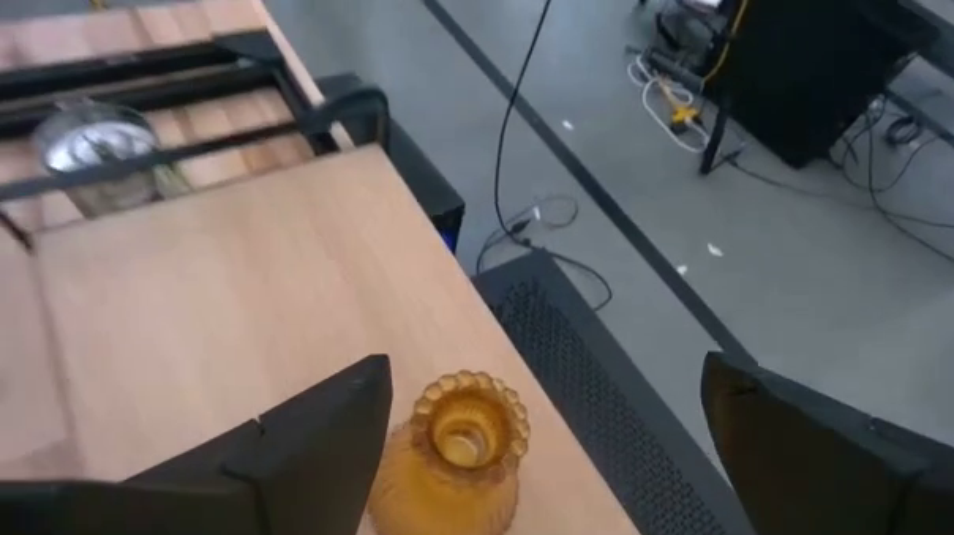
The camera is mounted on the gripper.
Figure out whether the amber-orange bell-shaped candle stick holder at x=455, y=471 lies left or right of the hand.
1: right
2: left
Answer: 2
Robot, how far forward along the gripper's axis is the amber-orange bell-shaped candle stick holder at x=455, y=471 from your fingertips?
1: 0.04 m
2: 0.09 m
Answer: 1
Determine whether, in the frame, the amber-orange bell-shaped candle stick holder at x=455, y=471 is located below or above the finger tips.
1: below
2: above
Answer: 1
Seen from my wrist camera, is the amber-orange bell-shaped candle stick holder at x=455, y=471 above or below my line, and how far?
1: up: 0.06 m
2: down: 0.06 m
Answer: 2
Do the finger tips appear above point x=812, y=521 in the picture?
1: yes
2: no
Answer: 1
